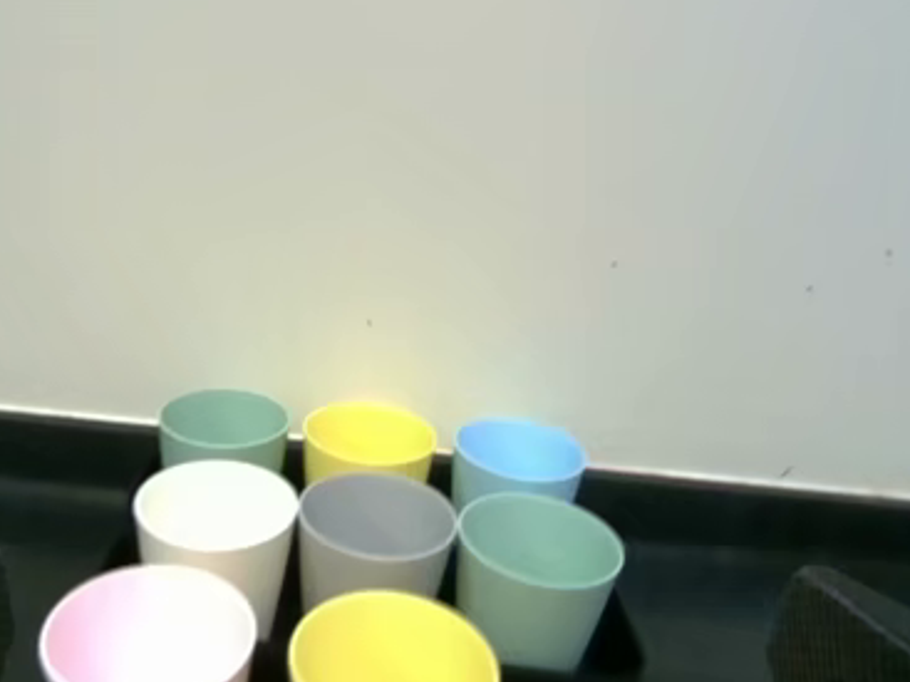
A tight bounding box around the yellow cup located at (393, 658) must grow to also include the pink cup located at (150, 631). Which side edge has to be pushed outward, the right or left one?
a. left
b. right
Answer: a
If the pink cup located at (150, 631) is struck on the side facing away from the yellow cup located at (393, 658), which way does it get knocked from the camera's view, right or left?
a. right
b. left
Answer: a
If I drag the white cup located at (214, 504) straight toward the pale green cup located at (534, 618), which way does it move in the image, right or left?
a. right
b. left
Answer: a
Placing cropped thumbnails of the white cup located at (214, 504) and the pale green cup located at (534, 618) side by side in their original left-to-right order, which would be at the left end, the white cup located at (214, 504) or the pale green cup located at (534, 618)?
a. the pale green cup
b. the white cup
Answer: b
